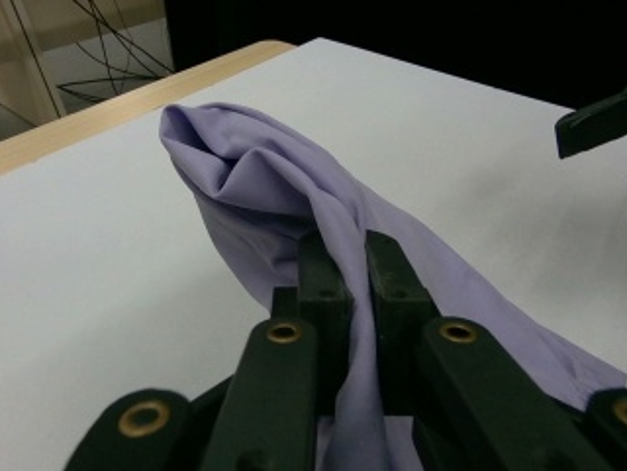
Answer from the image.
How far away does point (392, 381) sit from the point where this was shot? 8.0 cm
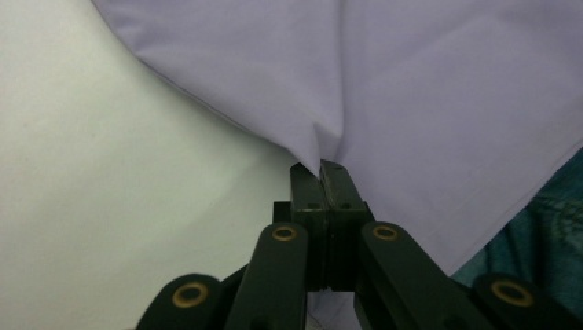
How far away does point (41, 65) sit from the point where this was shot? 12.2 cm
